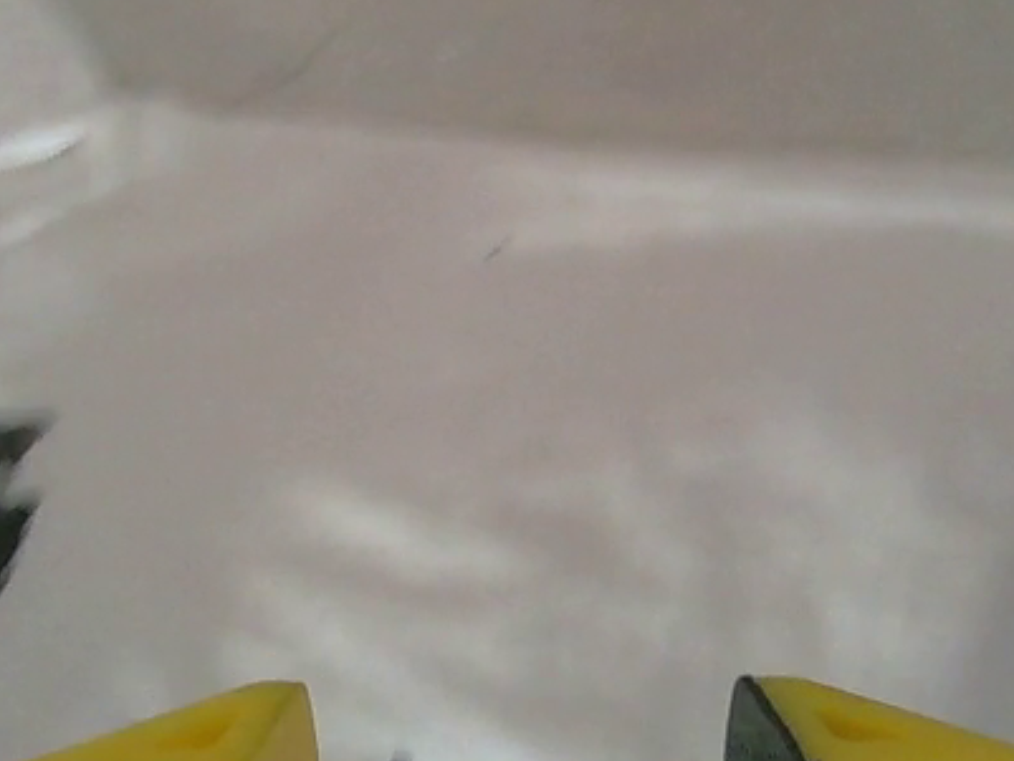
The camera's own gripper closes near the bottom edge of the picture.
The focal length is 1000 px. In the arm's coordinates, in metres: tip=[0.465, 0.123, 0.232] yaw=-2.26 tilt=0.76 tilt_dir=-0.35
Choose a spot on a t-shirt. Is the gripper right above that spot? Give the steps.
T-shirt: pixel (595, 403)
Going straight down, the gripper lands at: (745, 647)
Offset right in the image ≈ -0.042 m
Offset up in the image ≈ 0.078 m
Image right, in the arm's axes = (cos(yaw), sin(yaw)) = (cos(-2.26), sin(-2.26)) = (-0.636, -0.772)
Image up, in the arm's axes = (-sin(yaw), cos(yaw)) = (0.772, -0.636)
Move = offset right × image right + offset up × image up = -0.042 × (-0.636, -0.772) + 0.078 × (0.772, -0.636) = (0.087, -0.017) m
New position = tip + move = (0.465, 0.123) + (0.087, -0.017) = (0.552, 0.106) m
Length of the move = √(0.087² + (-0.017)²) = 0.089 m
Lined up (within 0.02 m)? 0.089 ≥ 0.02, so no
